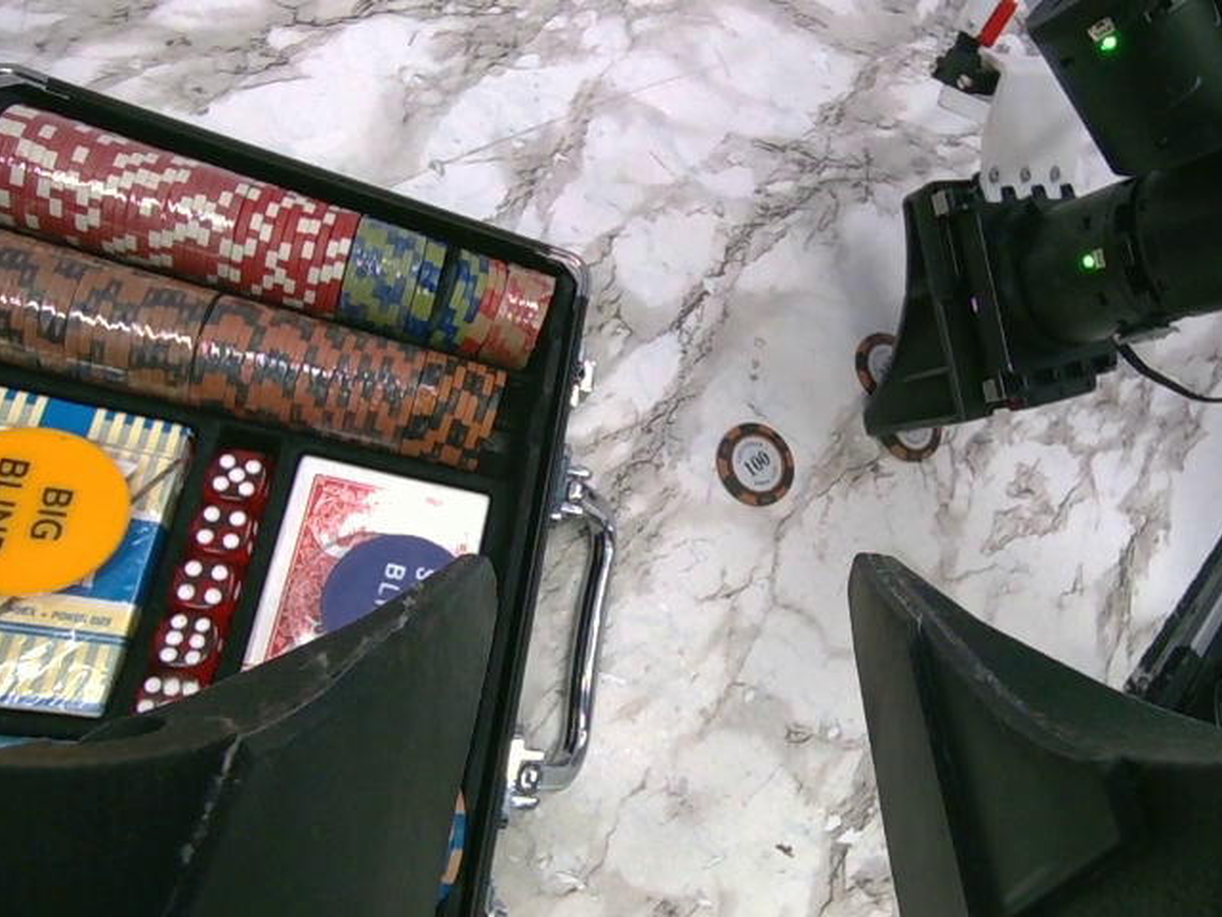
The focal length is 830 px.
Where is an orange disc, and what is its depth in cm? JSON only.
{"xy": [18, 509], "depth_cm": 23.2}
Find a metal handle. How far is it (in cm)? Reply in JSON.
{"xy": [579, 633], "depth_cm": 32.8}
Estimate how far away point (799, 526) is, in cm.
39.3
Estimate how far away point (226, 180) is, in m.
0.274
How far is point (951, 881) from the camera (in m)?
0.089
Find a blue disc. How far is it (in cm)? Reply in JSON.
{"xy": [377, 575], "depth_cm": 27.3}
